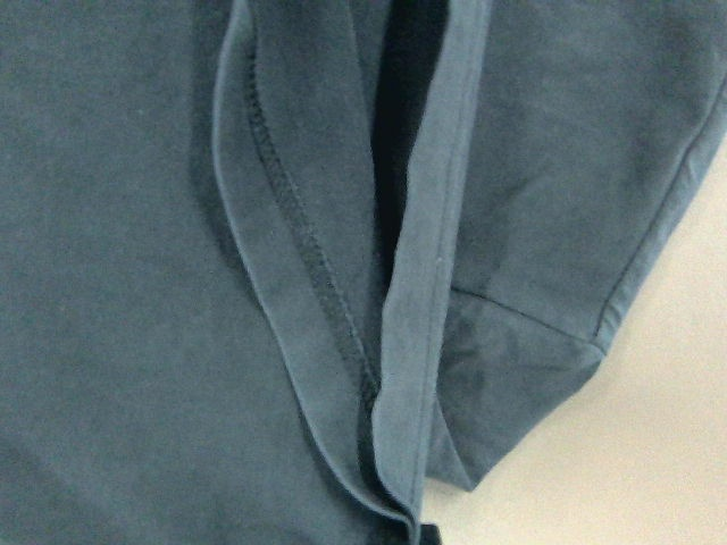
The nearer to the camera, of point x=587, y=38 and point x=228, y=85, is point x=228, y=85.
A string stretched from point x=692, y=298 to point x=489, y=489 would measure 103 mm.
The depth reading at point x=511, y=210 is 183 mm.
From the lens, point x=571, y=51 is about 185 mm away.
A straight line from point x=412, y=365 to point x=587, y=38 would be 131 mm long.
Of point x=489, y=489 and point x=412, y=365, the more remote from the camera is point x=489, y=489.
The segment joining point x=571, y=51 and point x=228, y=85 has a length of 119 mm.
